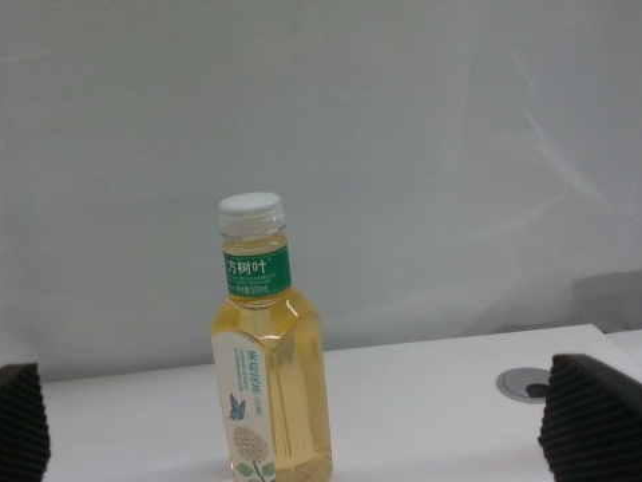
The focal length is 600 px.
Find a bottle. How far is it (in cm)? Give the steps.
Pixel: (265, 332)
Endpoints: (213, 343), (320, 334)
Size in pixels = √((320 − 213)² + (343 − 334)²) = 107 px
Real size ≈ 6.8 cm
Distance = focal length × real size ÷ size in pixels = 600 × 6.8 ÷ 107 = 38.1 cm
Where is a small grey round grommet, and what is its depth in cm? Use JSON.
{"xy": [523, 382], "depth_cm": 50.8}
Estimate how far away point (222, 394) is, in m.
0.382
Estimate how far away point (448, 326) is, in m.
0.635
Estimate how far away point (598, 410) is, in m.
0.100
